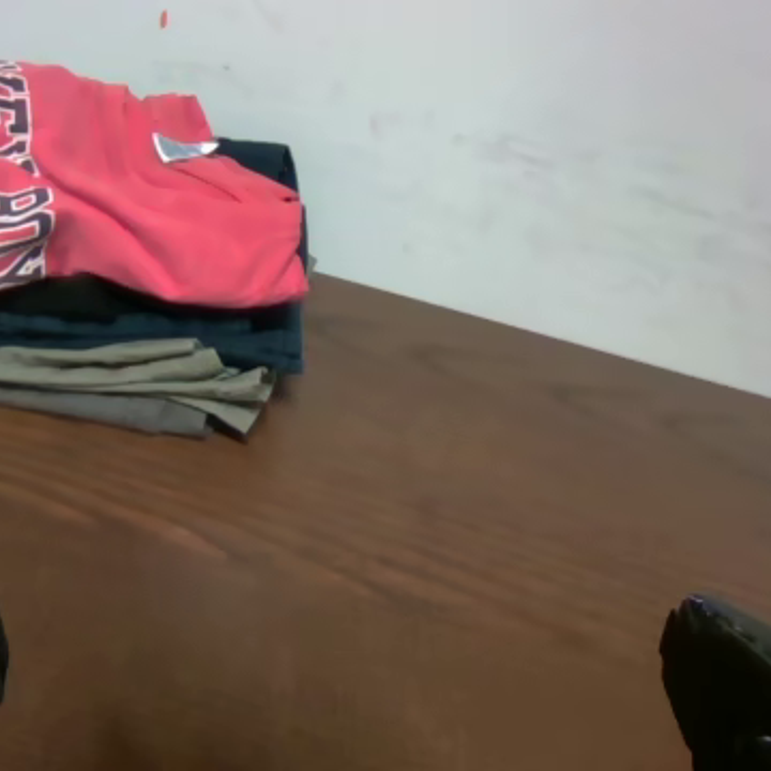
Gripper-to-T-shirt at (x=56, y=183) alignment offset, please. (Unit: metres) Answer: left 0.145 m and up 0.009 m
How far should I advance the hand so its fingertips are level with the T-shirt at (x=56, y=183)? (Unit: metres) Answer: 0.293 m
